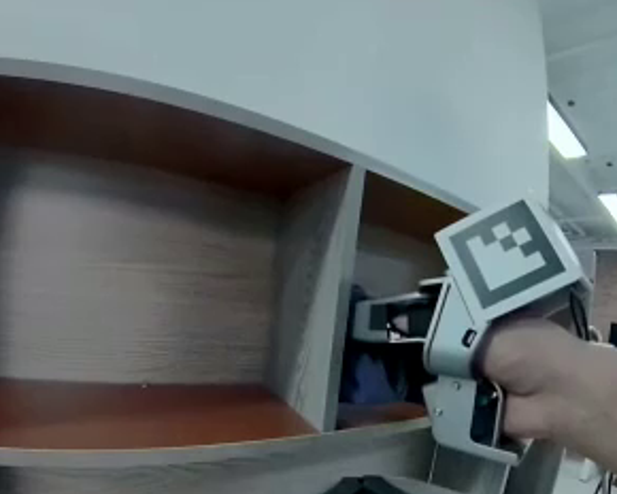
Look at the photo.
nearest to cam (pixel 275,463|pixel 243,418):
Pixel 243,418
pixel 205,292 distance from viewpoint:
0.317 m
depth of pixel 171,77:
0.326 m
